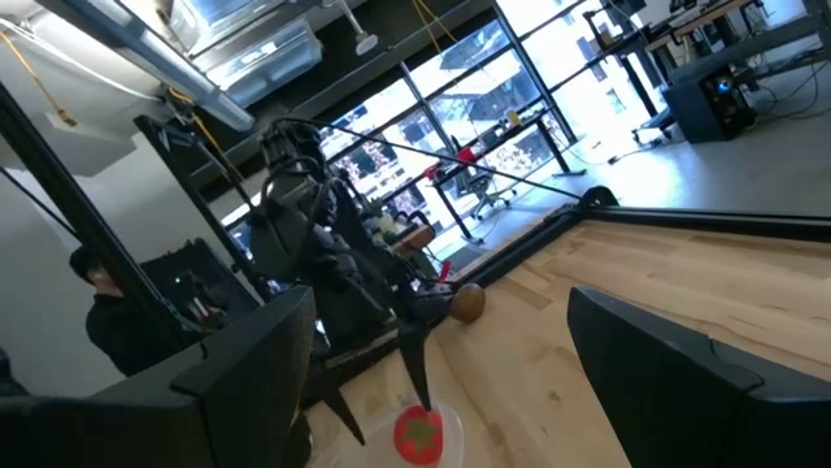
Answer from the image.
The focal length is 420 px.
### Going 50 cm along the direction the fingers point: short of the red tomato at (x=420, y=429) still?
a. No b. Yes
a

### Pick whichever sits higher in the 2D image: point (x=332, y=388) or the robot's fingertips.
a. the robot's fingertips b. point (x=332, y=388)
a

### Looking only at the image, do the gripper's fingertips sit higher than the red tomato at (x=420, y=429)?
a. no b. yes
b

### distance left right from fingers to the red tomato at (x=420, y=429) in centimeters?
0.5 cm left

